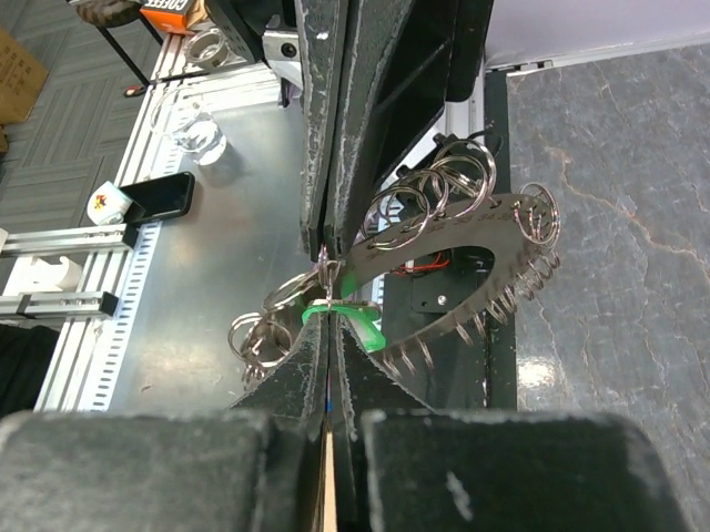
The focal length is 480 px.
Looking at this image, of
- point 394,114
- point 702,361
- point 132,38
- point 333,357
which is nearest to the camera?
point 333,357

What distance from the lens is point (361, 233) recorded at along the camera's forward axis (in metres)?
0.14

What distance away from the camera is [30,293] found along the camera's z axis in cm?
69.9

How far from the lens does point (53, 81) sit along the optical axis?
2561mm

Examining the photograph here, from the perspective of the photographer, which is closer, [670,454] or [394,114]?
[394,114]

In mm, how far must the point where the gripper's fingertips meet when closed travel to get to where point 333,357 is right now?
43

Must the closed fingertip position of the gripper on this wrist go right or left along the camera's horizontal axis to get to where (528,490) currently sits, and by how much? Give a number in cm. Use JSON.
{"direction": "right", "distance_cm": 1.9}

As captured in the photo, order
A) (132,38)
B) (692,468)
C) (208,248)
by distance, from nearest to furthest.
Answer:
(692,468), (208,248), (132,38)

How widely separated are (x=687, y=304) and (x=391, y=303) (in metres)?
0.29

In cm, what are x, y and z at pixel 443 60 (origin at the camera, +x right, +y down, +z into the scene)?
(2.8, -6.6, 15.4)

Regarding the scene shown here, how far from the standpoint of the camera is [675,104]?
561mm

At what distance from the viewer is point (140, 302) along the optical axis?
2.162 ft

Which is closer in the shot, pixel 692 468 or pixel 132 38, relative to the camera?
pixel 692 468

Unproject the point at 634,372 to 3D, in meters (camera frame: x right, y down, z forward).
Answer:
(0.262, 0.101, 0.457)

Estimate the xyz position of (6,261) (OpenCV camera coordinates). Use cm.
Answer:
(-58.9, -0.9, 77.6)

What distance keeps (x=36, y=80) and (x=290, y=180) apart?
8.784ft

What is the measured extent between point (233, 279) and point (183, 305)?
7.8cm

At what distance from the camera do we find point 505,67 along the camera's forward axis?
65.9 cm

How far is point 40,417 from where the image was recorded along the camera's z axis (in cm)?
3.3

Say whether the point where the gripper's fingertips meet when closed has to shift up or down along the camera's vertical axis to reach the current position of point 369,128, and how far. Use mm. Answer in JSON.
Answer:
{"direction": "up", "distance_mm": 53}

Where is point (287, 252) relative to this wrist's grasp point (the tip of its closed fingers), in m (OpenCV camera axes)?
(-0.080, -0.036, 0.474)

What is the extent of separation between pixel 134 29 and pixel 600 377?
2.77m

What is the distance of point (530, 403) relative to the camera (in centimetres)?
47.0

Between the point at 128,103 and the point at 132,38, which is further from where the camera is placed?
the point at 132,38

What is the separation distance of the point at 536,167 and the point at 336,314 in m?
0.51

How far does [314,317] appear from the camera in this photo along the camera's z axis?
0.14 metres

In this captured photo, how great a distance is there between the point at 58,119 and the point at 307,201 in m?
2.82
